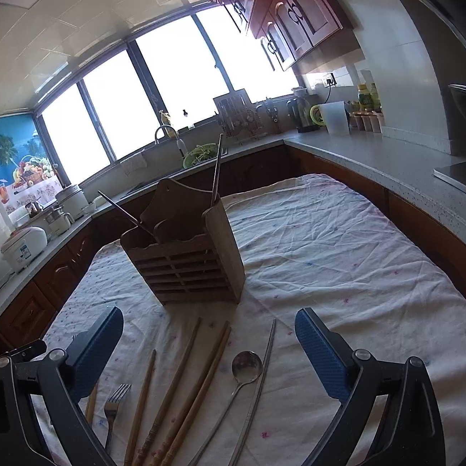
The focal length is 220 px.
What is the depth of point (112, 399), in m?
0.222
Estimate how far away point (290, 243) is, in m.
0.372
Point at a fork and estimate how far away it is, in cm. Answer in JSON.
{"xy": [110, 408], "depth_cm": 21.0}
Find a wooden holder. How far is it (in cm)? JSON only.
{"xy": [194, 261], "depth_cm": 28.6}
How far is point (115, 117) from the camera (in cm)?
178.1
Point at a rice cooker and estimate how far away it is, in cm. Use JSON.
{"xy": [20, 250], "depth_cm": 100.5}
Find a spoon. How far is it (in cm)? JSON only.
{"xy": [247, 364], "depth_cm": 21.0}
